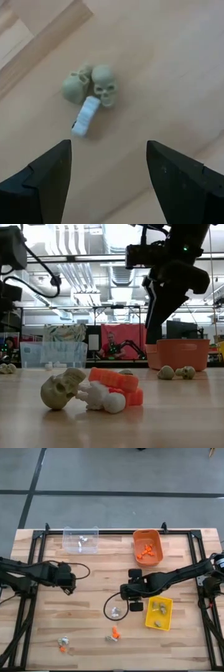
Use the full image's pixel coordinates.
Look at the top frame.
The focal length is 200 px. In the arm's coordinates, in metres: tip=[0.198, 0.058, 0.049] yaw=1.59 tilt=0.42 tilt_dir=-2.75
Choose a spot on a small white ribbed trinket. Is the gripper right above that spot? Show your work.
Small white ribbed trinket: pixel (86, 116)
Spot straight below the gripper: (115, 139)
Gap right in the image ≈ -0.022 m
Gap up in the image ≈ 0.019 m
Image right, in the arm's axes = (cos(yaw), sin(yaw)) = (cos(1.59), sin(1.59)) = (-0.019, 1.000)
Image up, in the arm's axes = (-sin(yaw), cos(yaw)) = (-1.000, -0.019)
Move = gap right * image right + gap up * image up = -0.022 * (-0.019, 1.000) + 0.019 * (-1.000, -0.019) = (-0.019, -0.022) m
Goal = tip + move = (0.198, 0.058) + (-0.019, -0.022) = (0.179, 0.036) m
Length of the move = sqrt((-0.019)^2 + (-0.022)^2) = 0.029 m
Lined up (within 0.02 m)? 0.029 >= 0.02, so no
